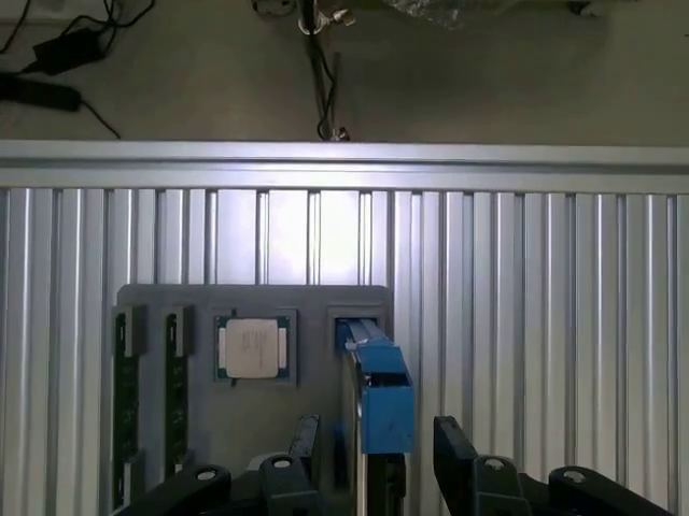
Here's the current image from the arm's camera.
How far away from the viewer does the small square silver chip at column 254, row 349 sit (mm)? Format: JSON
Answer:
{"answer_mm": 300}
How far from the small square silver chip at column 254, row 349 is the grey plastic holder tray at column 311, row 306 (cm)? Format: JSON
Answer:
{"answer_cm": 5.1}
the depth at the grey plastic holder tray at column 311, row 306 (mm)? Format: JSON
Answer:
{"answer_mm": 314}
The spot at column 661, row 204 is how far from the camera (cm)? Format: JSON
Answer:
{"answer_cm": 32.9}
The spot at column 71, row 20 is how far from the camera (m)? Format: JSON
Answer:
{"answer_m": 1.150}
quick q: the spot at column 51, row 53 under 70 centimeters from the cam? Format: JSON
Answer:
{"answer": false}
